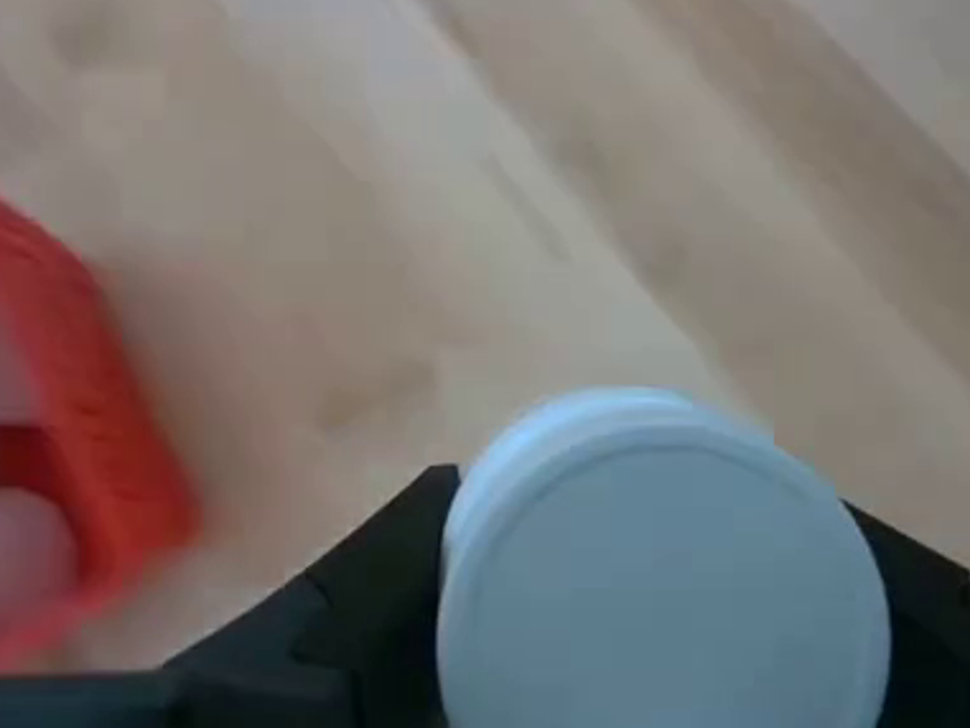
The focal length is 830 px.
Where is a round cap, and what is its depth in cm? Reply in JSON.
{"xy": [668, 630], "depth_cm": 6.6}
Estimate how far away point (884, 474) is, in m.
0.21
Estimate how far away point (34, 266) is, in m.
0.20
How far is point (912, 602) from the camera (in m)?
0.07
